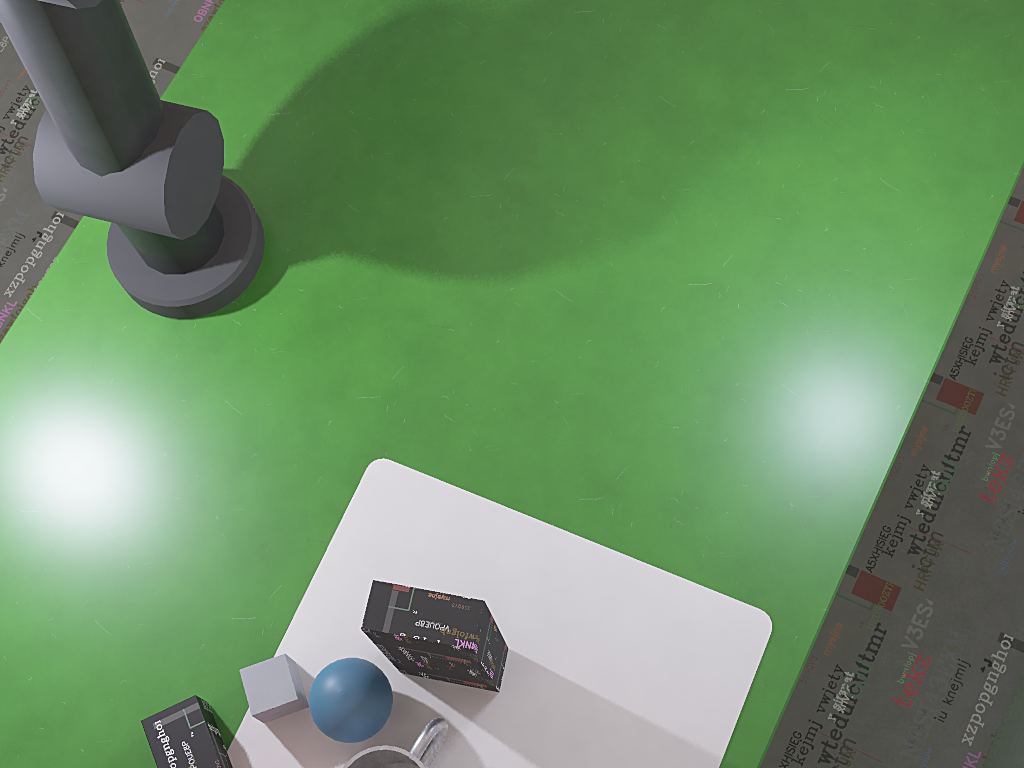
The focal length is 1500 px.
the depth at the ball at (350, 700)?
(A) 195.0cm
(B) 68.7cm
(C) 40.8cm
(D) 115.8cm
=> (D)
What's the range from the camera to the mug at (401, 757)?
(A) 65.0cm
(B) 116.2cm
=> (B)
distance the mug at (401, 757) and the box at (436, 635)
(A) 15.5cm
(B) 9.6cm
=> (A)
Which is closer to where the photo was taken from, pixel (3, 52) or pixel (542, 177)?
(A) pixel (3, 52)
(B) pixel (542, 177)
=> (B)
